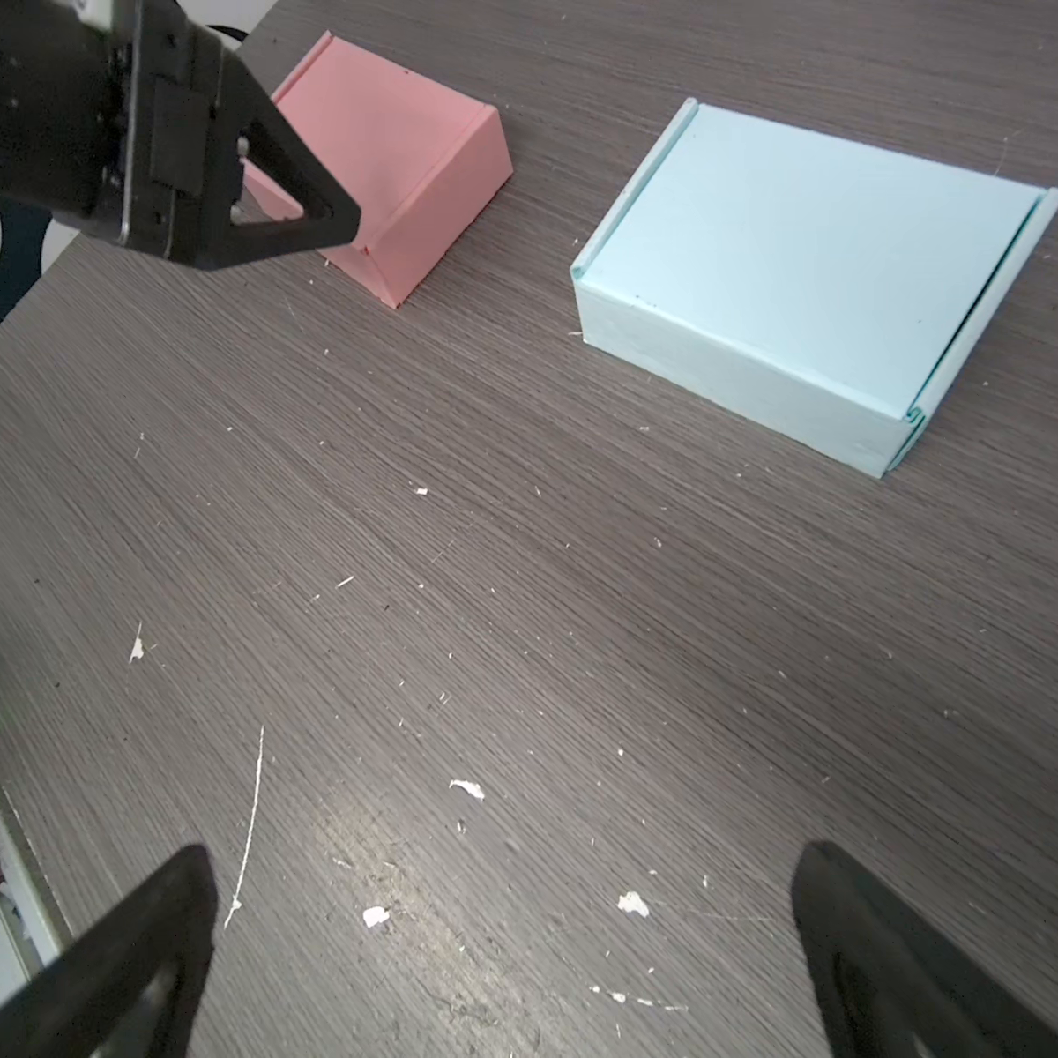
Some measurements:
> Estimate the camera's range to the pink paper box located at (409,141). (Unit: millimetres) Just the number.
327
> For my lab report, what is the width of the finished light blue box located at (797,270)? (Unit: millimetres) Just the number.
154
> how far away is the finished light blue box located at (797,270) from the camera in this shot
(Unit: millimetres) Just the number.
234
